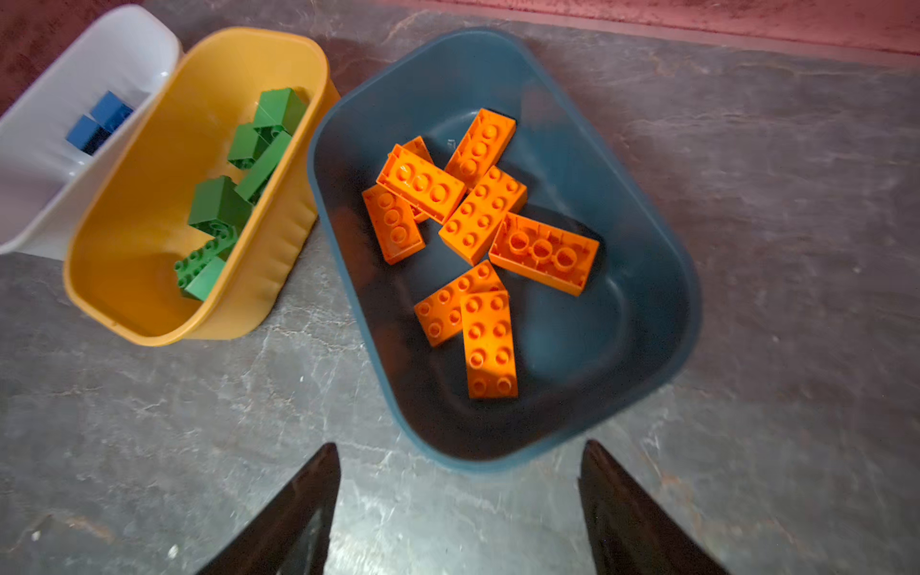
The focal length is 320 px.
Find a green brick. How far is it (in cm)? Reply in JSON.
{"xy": [218, 212], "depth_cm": 27.0}
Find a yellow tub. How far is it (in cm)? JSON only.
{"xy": [132, 238], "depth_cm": 28.6}
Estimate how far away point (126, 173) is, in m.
0.271
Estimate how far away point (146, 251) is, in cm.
29.7
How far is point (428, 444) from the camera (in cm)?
15.8
